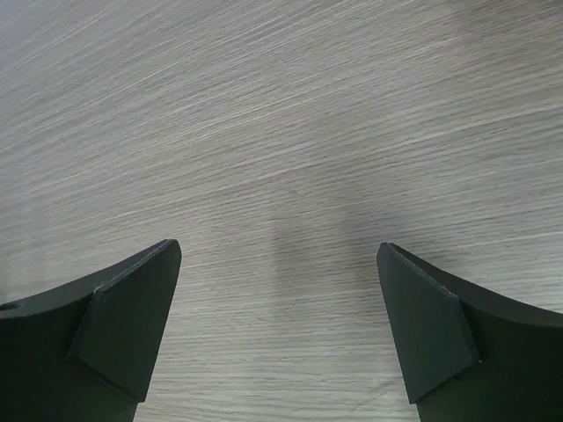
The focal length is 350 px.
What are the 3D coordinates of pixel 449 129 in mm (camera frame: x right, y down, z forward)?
(95, -46, 194)

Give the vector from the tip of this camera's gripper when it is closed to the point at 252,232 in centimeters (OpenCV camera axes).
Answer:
(-1.9, -0.3, 9.0)

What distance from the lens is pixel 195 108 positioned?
0.276m

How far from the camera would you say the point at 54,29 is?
1.240 feet

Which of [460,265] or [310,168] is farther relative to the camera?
[310,168]

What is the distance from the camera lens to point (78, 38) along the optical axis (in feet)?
1.170

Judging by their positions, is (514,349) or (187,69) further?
(187,69)

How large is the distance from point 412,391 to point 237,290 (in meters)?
0.146

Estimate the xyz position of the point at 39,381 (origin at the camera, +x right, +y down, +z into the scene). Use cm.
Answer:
(-4.8, 3.4, 6.7)

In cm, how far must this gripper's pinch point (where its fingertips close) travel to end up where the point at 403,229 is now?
8.7

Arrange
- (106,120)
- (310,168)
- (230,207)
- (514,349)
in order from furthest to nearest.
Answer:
(106,120)
(230,207)
(310,168)
(514,349)

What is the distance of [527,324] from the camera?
0.062 metres

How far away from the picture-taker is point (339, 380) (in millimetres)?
201

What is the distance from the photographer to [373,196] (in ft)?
0.681

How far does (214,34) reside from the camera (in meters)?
0.279

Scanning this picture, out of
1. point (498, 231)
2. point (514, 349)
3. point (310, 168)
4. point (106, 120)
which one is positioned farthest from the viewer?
point (106, 120)

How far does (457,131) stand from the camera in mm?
193

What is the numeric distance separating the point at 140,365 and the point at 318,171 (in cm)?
15.3

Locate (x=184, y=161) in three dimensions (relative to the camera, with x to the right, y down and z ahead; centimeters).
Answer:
(-7.8, -3.9, 27.4)

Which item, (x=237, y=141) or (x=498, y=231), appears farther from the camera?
(x=237, y=141)

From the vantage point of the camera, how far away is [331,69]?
231 millimetres

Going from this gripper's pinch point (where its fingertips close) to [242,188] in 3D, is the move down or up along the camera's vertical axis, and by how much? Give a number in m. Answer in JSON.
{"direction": "up", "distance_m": 0.034}

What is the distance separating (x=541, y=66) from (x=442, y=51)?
51mm

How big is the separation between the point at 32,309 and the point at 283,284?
6.37 inches

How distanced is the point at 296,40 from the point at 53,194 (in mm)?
277

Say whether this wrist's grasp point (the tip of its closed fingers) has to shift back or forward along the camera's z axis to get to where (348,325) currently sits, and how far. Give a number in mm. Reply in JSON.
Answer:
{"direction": "forward", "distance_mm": 54}

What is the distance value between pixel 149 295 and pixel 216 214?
0.138 meters
